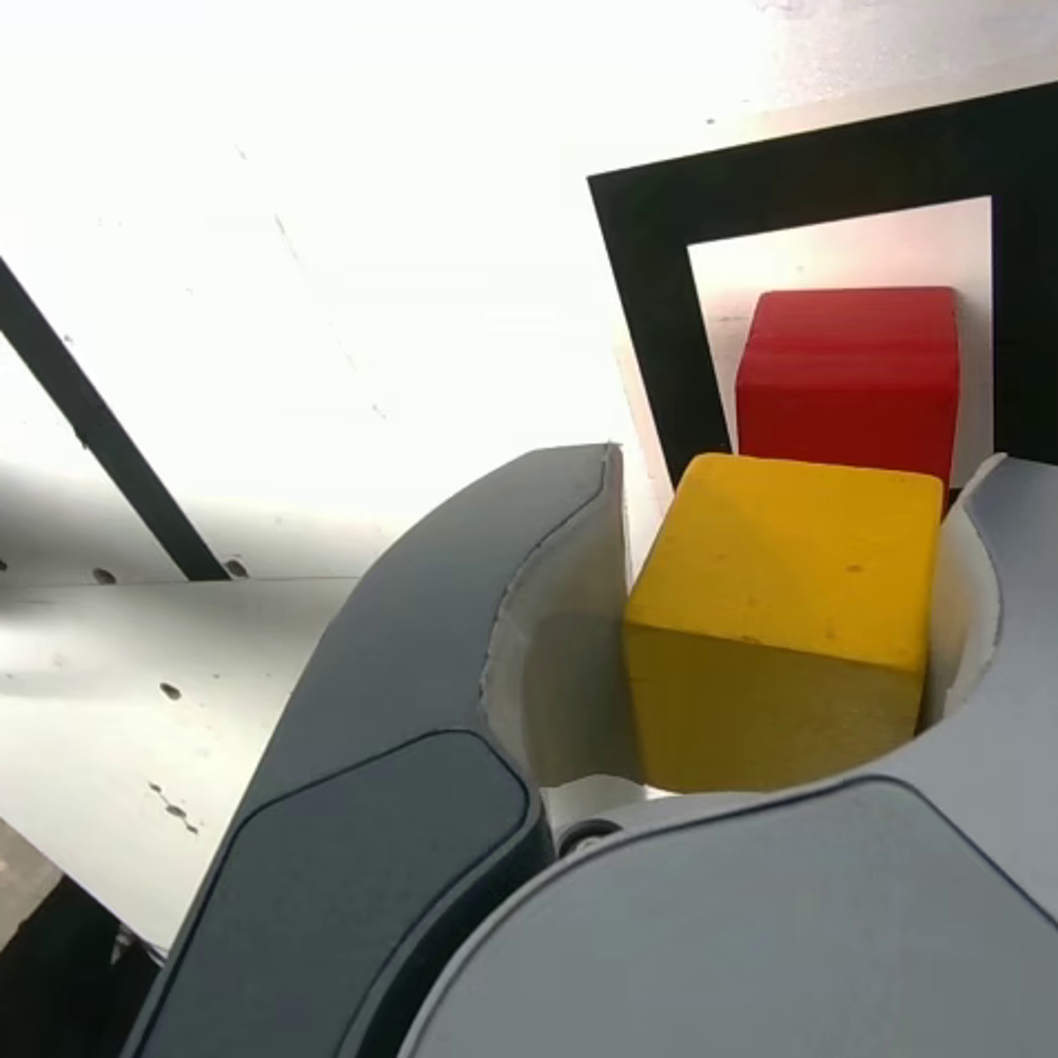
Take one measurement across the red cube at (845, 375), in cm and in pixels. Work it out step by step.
True span ≈ 4.0 cm
Edges: (741, 364), (959, 388)
Span in pixels = √((959 − 741)² + (388 − 364)²) = 219 px
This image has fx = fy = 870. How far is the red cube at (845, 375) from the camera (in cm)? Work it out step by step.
Distance = focal length × true span ÷ span in pixels = 870 × 4.0 ÷ 219 = 15.9 cm
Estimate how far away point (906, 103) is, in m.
0.160
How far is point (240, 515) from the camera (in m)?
0.281
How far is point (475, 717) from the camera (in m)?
0.076
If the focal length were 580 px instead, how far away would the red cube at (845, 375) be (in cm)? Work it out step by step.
Distance = focal length × true span ÷ span in pixels = 580 × 4.0 ÷ 219 = 10.6 cm
